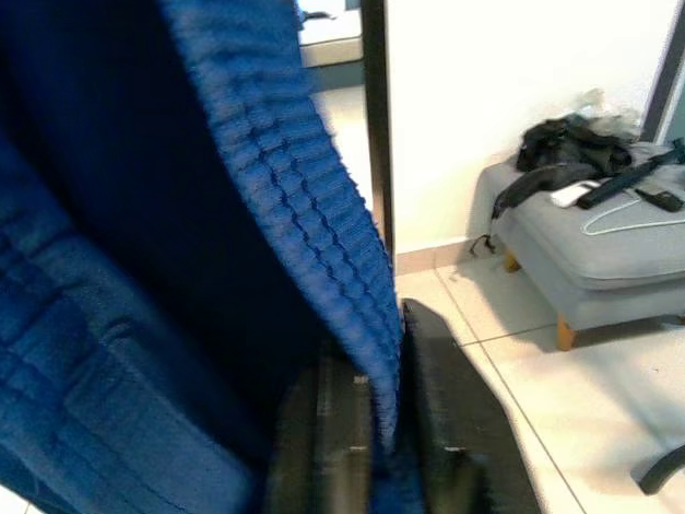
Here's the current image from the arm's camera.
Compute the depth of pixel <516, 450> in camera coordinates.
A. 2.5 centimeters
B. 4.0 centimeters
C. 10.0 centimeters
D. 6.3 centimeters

D

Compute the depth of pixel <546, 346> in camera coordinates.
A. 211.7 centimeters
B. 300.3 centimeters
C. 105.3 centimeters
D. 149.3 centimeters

C

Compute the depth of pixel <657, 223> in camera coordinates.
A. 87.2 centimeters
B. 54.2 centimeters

A

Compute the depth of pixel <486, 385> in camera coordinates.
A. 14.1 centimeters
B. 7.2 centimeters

B

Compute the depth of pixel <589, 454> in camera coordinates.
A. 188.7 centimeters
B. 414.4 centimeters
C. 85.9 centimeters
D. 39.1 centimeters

C

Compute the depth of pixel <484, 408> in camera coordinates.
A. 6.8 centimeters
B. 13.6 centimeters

A

